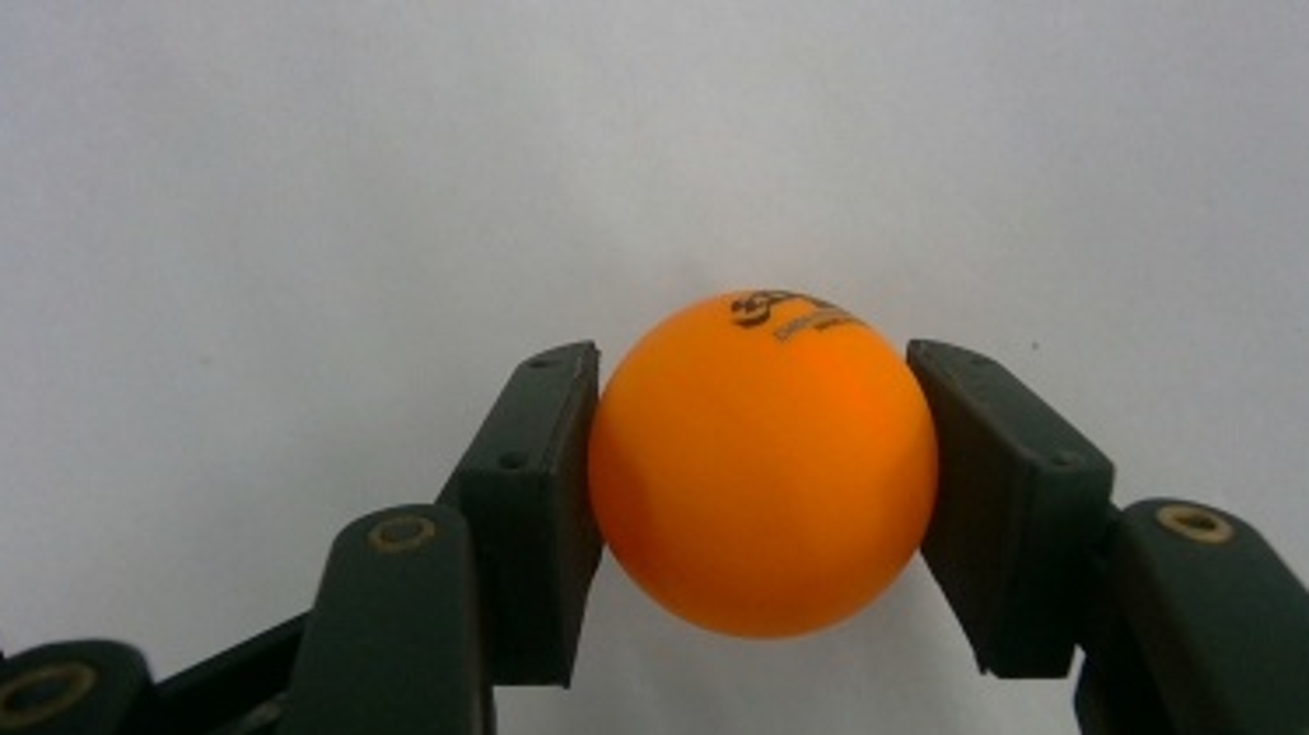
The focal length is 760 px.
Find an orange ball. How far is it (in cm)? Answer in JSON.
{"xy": [764, 446], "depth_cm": 8.4}
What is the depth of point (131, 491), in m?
0.14
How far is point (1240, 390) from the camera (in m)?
0.13
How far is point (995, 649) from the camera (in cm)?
8.2
